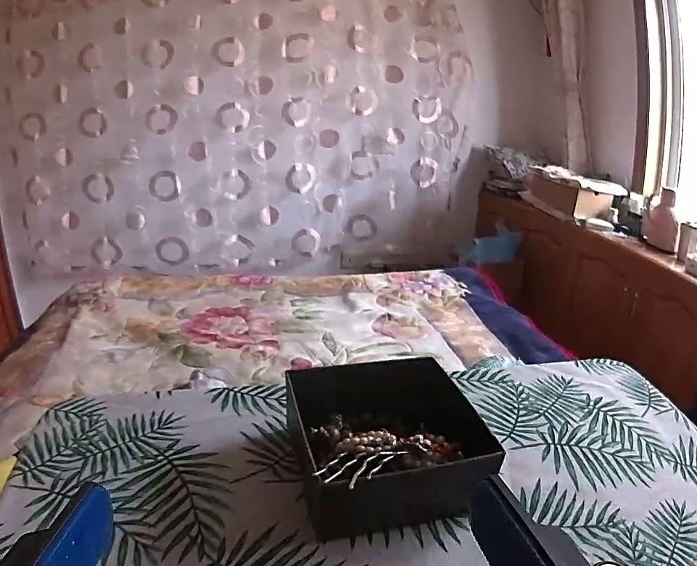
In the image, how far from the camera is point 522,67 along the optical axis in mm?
2140

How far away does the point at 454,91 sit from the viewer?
210.0 centimetres

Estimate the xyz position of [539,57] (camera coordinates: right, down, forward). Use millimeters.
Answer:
(1103, -1309, 2140)

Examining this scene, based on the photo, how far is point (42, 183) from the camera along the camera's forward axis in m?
1.74

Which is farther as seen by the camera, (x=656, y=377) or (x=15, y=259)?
(x=15, y=259)

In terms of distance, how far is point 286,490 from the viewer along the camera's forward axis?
0.958ft

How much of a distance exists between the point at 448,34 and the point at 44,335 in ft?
7.17

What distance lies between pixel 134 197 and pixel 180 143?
1.096 feet

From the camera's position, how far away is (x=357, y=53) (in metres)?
1.94

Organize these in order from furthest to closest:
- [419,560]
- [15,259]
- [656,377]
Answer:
1. [15,259]
2. [656,377]
3. [419,560]

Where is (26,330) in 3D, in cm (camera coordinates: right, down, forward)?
(-93.8, 10.6, 105.9)

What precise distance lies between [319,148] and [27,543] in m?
2.12

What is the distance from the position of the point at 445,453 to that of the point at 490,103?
2.29 metres

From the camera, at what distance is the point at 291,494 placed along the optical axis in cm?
28.9

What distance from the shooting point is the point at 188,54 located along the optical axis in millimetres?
1757

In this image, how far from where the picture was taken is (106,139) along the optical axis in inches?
70.02

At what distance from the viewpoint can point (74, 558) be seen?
71 millimetres

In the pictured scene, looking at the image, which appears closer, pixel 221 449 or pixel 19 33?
pixel 221 449

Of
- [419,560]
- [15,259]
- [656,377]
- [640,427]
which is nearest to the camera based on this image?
[419,560]

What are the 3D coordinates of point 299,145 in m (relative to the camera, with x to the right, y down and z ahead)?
(-0.217, -0.656, 2.036)

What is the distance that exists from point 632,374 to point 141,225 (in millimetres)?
2027

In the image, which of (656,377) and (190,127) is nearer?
(656,377)

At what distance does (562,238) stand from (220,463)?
1.78 metres
